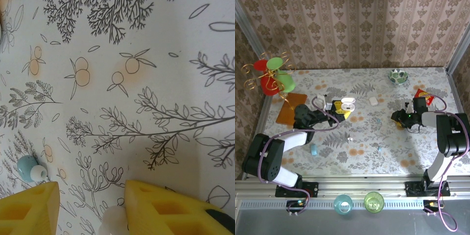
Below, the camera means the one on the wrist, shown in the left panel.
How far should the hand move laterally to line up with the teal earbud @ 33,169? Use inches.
left by 1.7 in
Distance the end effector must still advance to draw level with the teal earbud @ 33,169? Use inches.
1.7 in
